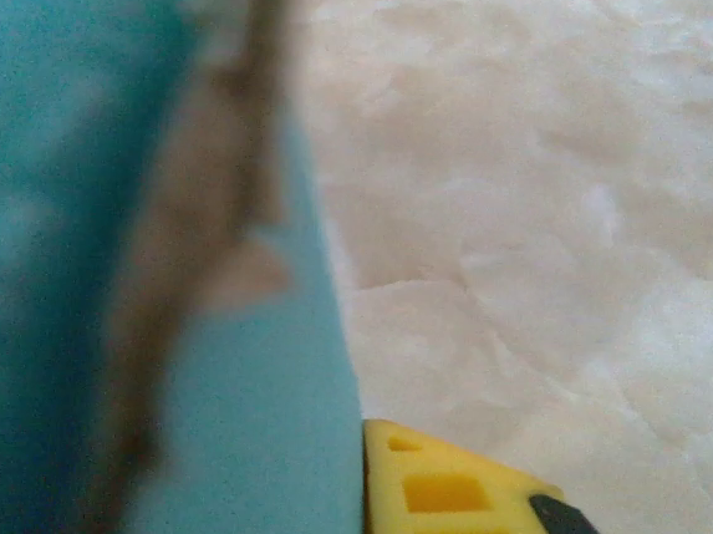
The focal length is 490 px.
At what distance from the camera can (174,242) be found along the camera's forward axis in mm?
156

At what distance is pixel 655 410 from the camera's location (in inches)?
5.13

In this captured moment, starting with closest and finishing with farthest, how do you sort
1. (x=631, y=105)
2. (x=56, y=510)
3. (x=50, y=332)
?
(x=56, y=510), (x=50, y=332), (x=631, y=105)

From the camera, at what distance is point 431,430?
131mm

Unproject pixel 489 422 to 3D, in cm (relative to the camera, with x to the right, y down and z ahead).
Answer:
(3.5, 4.1, 13.1)

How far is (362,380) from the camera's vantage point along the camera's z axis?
0.137 m

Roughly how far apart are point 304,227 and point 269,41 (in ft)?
0.274

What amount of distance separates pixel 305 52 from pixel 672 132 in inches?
5.20

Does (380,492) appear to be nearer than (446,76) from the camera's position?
Yes

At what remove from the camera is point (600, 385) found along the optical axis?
0.438 ft

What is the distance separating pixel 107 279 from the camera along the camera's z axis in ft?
0.504

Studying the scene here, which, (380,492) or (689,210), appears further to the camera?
(689,210)

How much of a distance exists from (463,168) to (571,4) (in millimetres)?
88

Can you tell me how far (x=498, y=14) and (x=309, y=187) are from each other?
10.4 centimetres

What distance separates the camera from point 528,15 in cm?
18.7

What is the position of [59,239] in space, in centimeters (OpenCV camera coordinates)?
(-10.0, -0.9, 16.0)

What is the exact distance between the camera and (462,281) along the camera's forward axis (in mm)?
147

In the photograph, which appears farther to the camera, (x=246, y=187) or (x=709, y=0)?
(x=709, y=0)

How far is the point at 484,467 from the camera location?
0.073 metres

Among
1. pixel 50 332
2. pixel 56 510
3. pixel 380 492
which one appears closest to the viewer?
pixel 380 492

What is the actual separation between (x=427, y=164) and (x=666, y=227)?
0.247 ft

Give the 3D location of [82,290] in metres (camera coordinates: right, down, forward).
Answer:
(-0.087, 0.008, 0.153)

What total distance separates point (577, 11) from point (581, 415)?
5.90 inches
